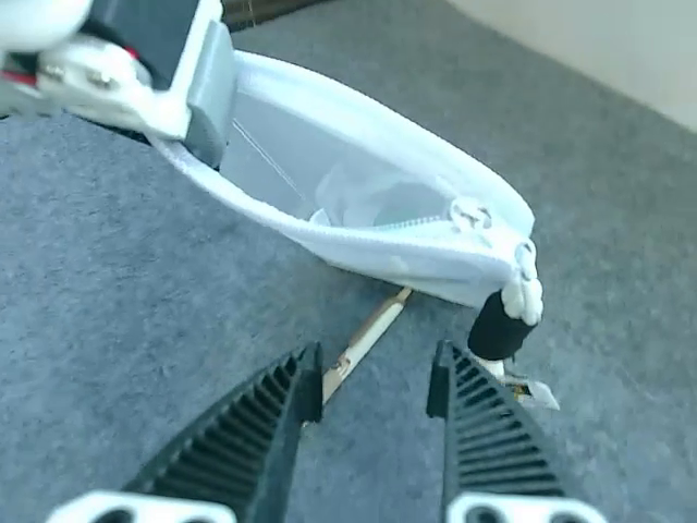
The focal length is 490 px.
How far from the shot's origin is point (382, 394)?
286 millimetres

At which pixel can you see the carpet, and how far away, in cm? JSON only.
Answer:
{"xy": [132, 274], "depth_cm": 35.4}

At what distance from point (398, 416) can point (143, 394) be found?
153 mm

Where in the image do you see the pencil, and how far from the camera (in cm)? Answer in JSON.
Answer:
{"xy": [365, 339], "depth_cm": 29.6}

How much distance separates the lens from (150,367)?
1.007 ft

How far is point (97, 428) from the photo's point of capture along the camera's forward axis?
11.20 inches

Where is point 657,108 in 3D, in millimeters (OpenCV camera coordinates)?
(264, -137, 440)

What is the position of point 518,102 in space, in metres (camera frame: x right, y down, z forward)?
(0.147, -0.149, 0.462)

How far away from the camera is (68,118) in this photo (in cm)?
48.1

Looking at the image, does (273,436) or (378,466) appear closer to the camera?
(273,436)

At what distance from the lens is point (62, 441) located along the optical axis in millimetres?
281

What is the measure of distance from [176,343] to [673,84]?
17.59 inches

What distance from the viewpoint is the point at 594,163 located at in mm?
402

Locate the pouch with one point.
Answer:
[359,208]

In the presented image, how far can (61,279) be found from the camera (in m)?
0.355

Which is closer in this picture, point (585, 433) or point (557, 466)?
point (557, 466)

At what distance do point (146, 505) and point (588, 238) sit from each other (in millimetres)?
344

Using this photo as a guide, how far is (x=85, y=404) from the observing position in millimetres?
294

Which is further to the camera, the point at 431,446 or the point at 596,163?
the point at 596,163

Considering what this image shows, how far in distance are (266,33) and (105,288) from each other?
369mm
